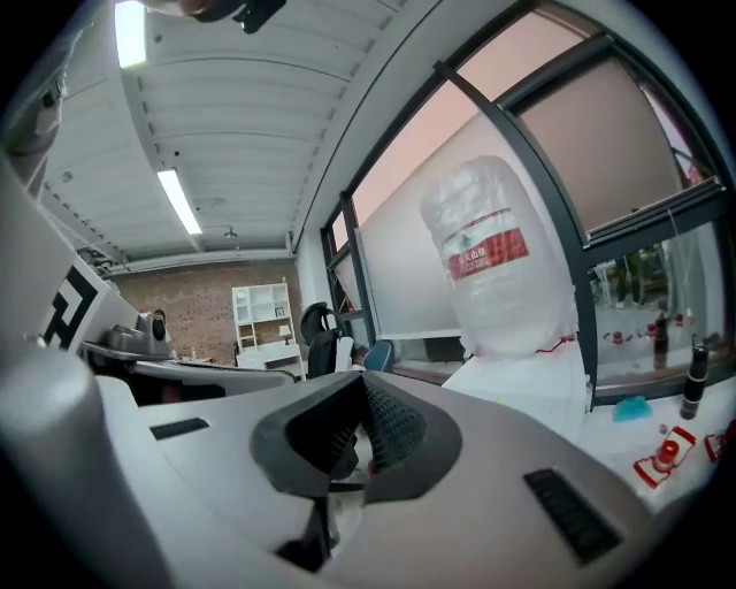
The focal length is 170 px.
What's the camera's distance to the bottle @ (497, 259)? Report lengths in cm. Roughly is fine.
Answer:
28 centimeters
What's the camera's distance to pixel (246, 173)? Report lengths in cm. Roughly is fine.
Answer:
166 centimeters
What's the camera's distance to pixel (358, 243)? Report lengths in cm. Roughly is fine.
Answer:
204 centimeters
What's the camera's distance to pixel (304, 251)? Report lengths in cm. Roughly is fine.
Answer:
300 centimeters
What's the camera's distance to pixel (523, 313)? Report lengths in cm. Roughly is fine.
Answer:
26 centimeters
